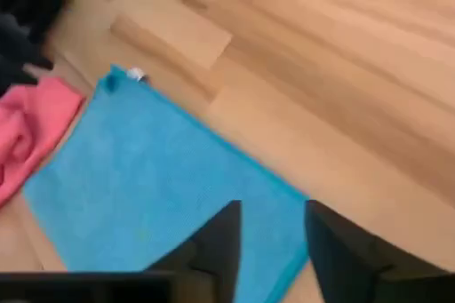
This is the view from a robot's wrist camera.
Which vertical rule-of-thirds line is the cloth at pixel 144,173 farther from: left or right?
right
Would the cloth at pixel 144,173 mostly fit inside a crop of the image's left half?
yes
